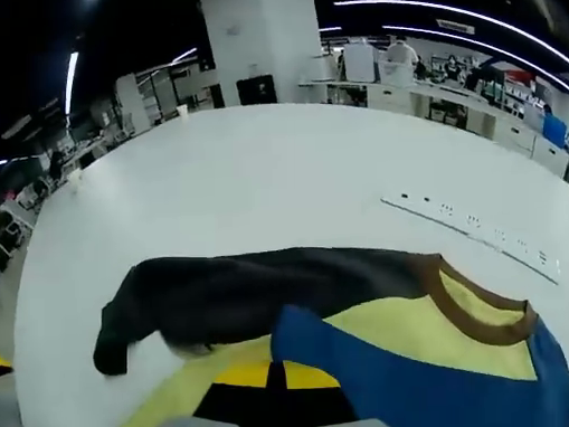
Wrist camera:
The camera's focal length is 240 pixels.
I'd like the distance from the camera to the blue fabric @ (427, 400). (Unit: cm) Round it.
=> 9
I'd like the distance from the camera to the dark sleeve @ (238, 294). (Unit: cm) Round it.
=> 19
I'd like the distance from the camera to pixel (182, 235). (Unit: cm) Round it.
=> 29
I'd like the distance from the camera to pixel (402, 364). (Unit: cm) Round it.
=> 12
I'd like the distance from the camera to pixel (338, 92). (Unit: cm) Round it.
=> 267
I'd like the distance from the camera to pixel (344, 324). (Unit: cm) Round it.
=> 15
